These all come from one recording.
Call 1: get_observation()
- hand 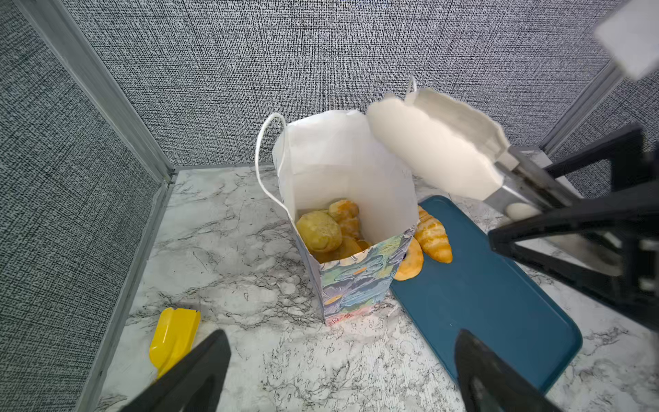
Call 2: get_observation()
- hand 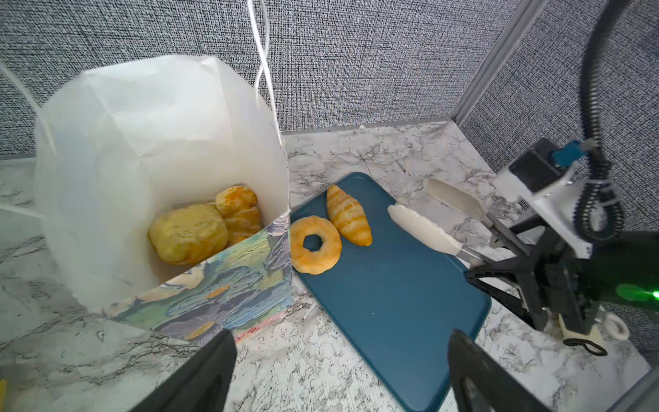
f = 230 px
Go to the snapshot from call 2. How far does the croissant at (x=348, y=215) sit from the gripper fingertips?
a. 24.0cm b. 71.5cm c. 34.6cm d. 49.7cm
c.
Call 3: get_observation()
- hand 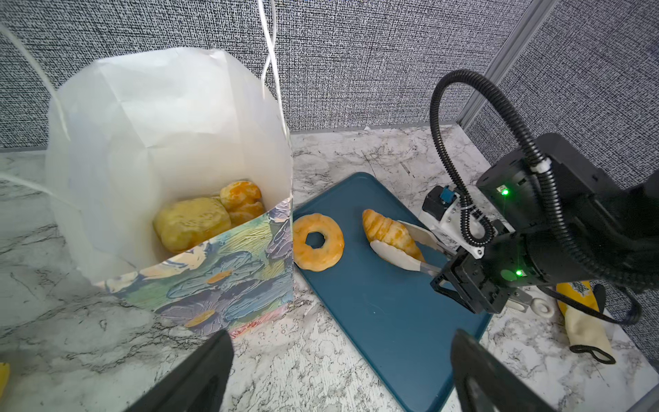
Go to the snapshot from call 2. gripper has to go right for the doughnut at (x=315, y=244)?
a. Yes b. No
b.
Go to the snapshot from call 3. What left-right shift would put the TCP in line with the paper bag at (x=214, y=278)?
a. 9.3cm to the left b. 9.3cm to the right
a.
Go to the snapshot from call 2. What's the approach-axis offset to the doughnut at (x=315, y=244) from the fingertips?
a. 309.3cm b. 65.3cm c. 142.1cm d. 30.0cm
d.
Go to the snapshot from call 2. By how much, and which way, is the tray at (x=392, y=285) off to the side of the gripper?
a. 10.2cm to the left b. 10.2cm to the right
b.
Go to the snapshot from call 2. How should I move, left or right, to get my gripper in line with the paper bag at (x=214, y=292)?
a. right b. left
b.
